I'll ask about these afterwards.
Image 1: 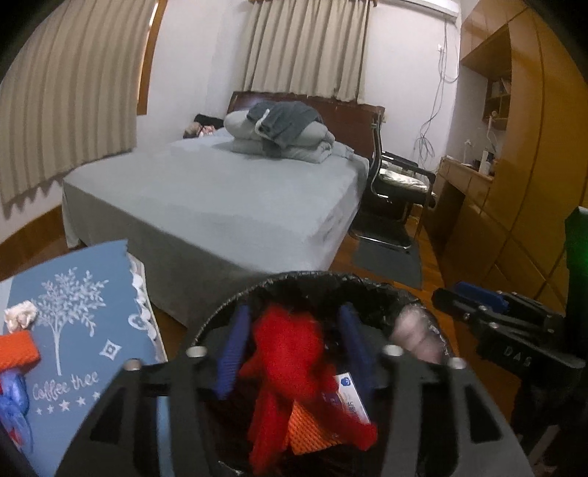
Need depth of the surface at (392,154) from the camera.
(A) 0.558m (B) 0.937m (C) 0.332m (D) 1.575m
D
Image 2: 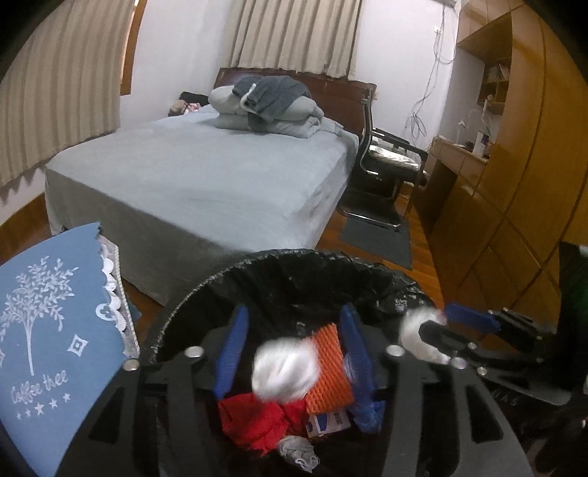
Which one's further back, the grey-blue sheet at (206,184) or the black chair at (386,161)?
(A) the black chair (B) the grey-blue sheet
A
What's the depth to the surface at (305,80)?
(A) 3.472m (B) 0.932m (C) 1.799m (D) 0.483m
C
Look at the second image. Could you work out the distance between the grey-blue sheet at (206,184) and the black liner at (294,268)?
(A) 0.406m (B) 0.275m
A
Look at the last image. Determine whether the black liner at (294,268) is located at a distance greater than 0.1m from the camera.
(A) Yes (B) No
A
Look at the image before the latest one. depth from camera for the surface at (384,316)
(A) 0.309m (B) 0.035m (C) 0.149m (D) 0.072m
A
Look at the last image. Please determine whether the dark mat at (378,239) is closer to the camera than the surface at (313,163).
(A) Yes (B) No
B
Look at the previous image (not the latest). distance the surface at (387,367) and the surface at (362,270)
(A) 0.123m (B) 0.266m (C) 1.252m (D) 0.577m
C
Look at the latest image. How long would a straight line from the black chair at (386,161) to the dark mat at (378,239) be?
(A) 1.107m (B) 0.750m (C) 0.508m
C
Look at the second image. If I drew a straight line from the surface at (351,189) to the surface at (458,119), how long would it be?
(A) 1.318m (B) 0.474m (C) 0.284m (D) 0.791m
A
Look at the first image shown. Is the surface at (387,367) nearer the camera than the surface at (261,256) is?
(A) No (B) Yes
B
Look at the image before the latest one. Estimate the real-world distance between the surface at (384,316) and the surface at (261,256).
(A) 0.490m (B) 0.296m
B
